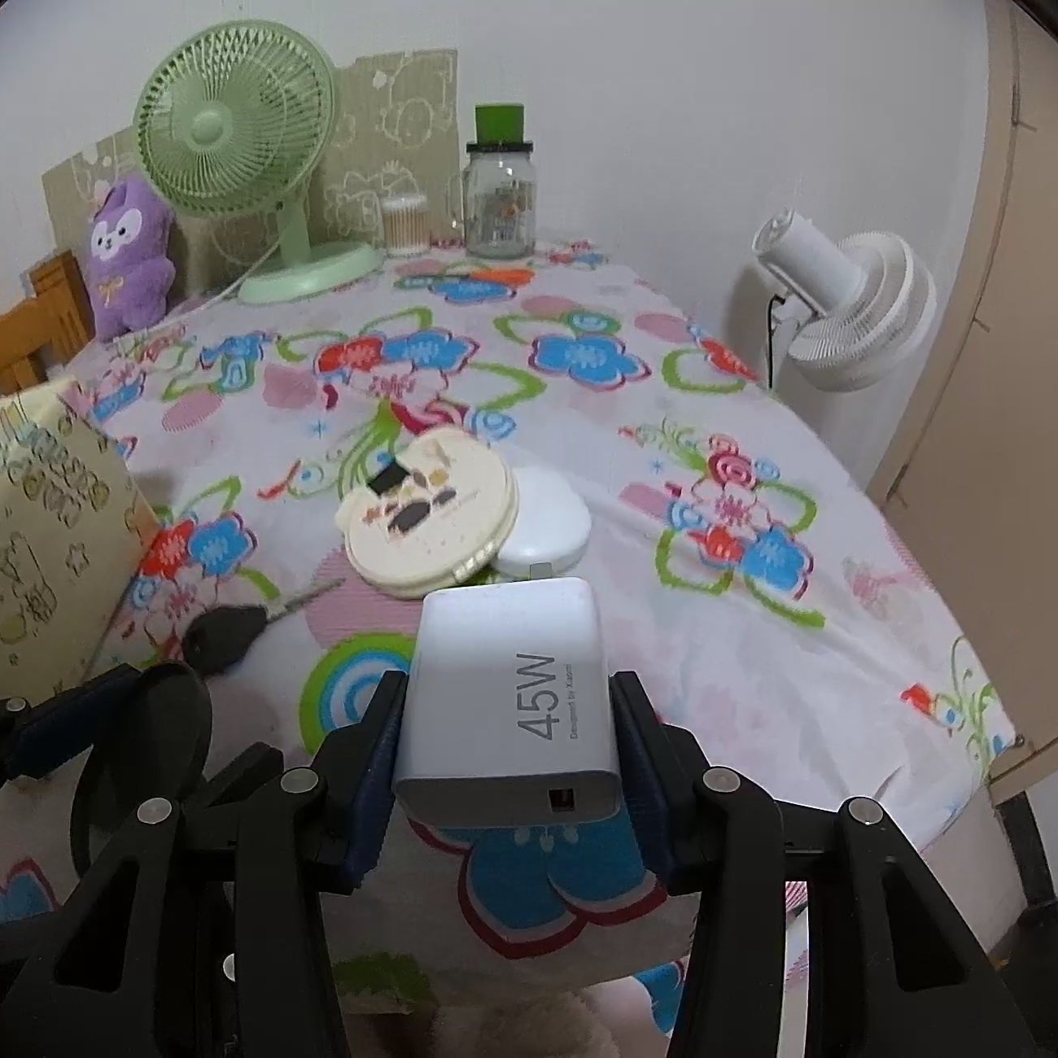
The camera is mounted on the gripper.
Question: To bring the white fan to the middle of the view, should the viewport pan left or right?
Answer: right

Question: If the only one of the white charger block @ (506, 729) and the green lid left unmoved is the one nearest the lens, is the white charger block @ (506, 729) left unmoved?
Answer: yes

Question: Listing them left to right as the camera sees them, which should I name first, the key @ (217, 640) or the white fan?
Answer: the key

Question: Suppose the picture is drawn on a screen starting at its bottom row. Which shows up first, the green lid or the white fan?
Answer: the white fan

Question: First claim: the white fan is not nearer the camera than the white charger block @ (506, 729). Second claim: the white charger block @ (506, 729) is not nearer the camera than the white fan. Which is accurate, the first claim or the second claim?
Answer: the first claim

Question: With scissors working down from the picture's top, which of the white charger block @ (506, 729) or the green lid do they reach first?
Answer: the green lid

